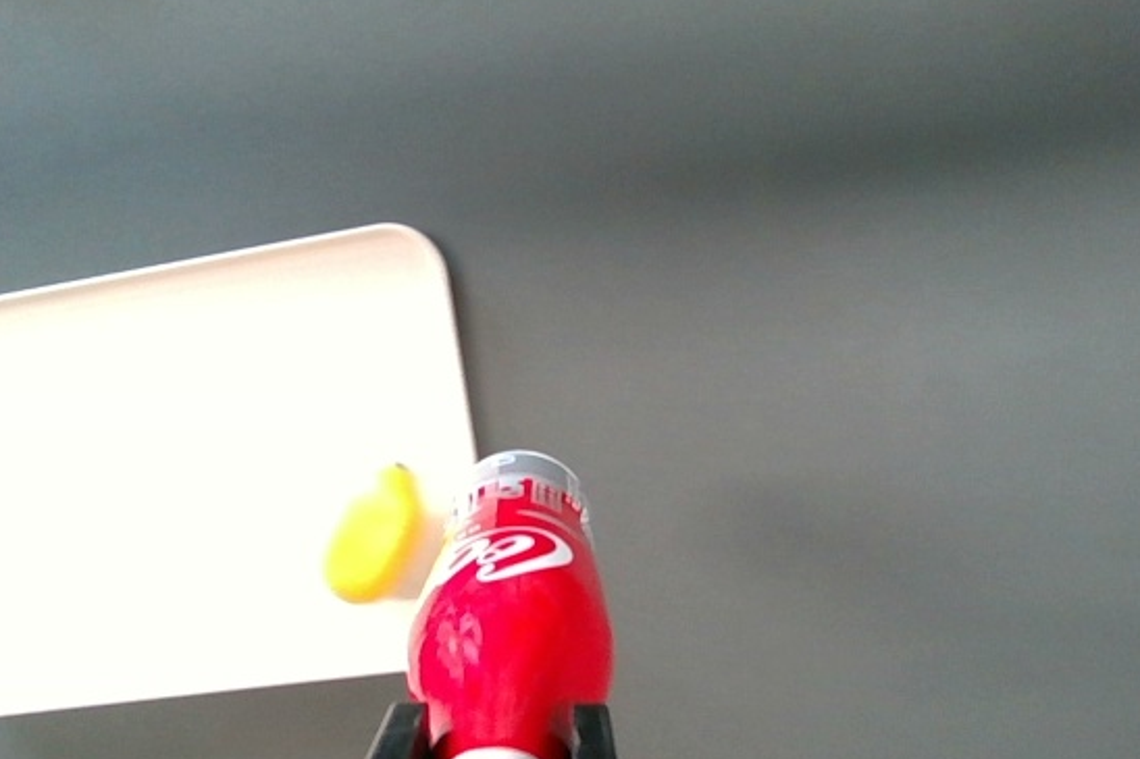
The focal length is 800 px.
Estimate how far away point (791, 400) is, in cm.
45.4
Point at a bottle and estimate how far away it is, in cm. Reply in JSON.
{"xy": [510, 637], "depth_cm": 15.5}
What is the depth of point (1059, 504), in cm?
44.4
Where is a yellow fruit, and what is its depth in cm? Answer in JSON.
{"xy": [371, 545], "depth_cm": 45.5}
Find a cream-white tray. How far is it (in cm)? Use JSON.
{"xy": [130, 452], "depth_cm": 49.4}
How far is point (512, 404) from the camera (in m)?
0.470
